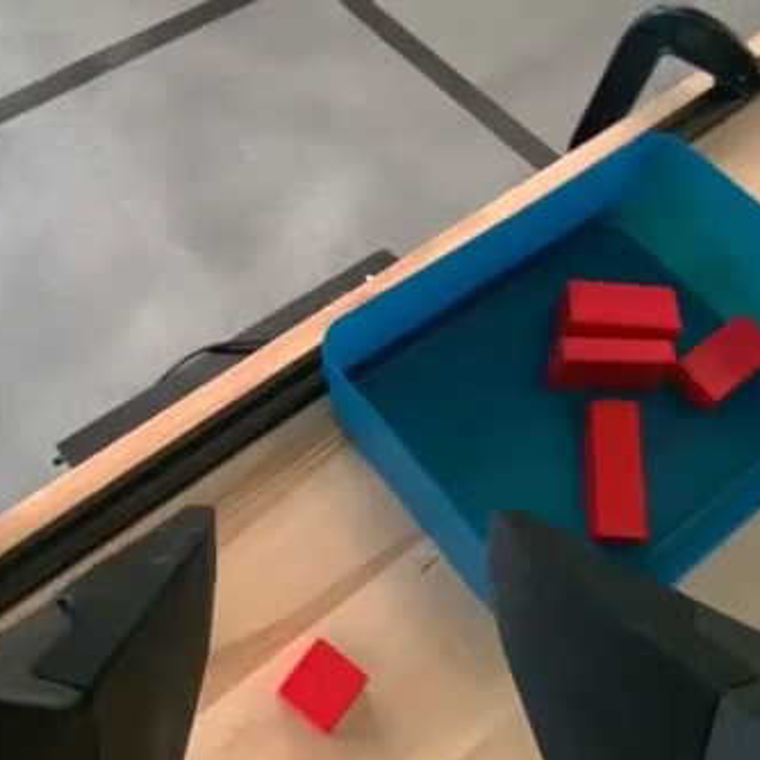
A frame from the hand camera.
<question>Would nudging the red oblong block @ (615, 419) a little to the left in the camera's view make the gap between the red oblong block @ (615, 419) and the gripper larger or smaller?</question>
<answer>smaller</answer>
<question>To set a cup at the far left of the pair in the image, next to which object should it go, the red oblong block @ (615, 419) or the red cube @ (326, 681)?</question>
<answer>the red cube</answer>
